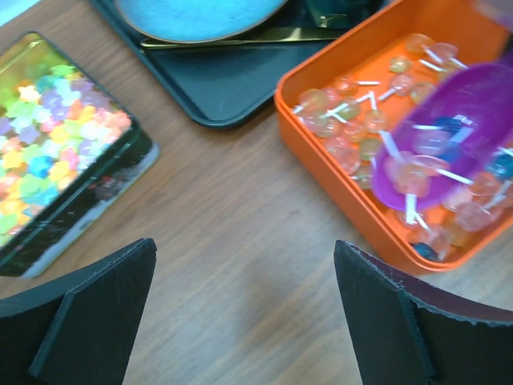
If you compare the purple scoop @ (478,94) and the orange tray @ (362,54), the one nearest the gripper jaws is the purple scoop.
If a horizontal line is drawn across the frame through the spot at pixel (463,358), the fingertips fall above it.
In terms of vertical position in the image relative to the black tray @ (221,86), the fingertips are further down.
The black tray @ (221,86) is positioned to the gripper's left.
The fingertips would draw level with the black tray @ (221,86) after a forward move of 8.4 inches.
